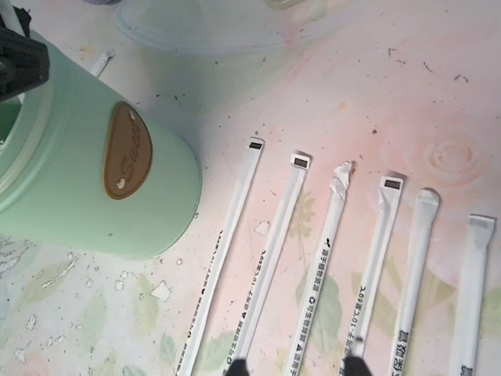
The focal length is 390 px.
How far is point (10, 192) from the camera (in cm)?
18.4
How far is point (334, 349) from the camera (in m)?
0.25
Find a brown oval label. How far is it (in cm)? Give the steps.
Location: (129, 152)
Endpoints: (123, 198), (134, 109)
Size in the image = sqrt((134 - 123)^2 + (198 - 109)^2) = 90 px
Actual size ≈ 5.4 cm
Distance from the camera = focal length * actual size / size in the image = 390 * 5.4 / 90 = 23.4 cm
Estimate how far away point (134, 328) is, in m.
0.30
